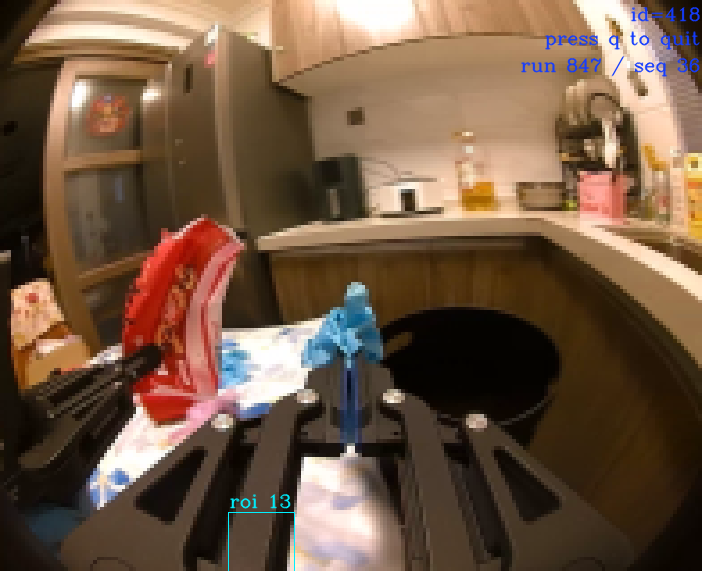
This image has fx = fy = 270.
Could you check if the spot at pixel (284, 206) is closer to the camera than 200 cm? yes
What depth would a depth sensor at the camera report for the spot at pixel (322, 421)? approximately 7.7 cm
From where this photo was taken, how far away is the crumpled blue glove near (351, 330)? approximately 12.5 cm
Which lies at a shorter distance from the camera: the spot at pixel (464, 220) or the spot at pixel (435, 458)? the spot at pixel (435, 458)
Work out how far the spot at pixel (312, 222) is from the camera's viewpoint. approximately 135.8 cm
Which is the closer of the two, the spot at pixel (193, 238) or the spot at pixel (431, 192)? the spot at pixel (193, 238)
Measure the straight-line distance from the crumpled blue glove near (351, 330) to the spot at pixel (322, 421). approximately 5.3 cm
